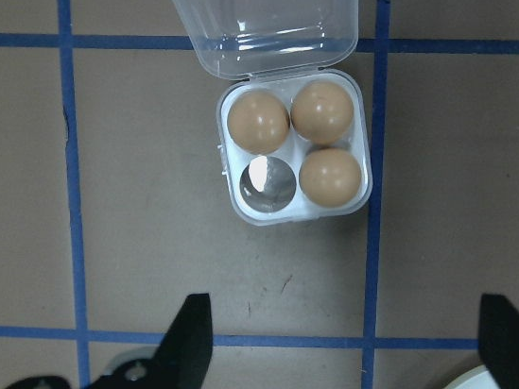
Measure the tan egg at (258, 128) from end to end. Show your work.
Physical span: about 4.2 cm
Endpoints: (258, 91), (258, 153)
Span in the image = 153 - 91 = 62 px
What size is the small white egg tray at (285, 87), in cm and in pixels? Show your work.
Physical span: about 10.4 cm
Endpoints: (221, 156), (367, 138)
Span in the image = sqrt((367 - 221)^2 + (156 - 138)^2) = 147 px
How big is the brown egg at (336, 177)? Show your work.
Physical span: about 4.1 cm
Endpoints: (299, 177), (360, 177)
Span in the image = 360 - 299 = 61 px
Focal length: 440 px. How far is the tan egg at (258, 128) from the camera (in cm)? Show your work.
Depth = focal length * physical span / span in the image = 440 * 4.2 / 62 = 29.8 cm
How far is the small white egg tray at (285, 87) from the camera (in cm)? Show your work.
Depth = focal length * physical span / span in the image = 440 * 10.4 / 147 = 31.1 cm
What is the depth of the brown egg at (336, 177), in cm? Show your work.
Depth = focal length * physical span / span in the image = 440 * 4.1 / 61 = 29.6 cm
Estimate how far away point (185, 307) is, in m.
0.13
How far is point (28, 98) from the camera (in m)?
0.34
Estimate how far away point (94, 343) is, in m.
0.37
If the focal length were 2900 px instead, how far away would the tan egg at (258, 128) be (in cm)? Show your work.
Depth = focal length * physical span / span in the image = 2900 * 4.2 / 62 = 196.5 cm
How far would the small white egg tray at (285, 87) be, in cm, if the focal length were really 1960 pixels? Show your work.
Depth = focal length * physical span / span in the image = 1960 * 10.4 / 147 = 138.7 cm
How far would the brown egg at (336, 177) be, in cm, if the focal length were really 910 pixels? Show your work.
Depth = focal length * physical span / span in the image = 910 * 4.1 / 61 = 61.2 cm
